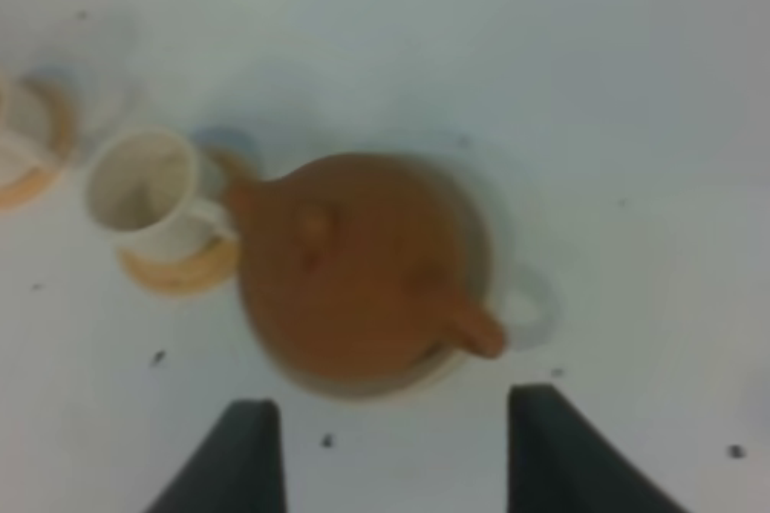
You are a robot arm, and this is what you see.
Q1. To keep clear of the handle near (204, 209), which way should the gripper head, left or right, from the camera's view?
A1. Right

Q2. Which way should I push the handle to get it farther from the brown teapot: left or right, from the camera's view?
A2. Left

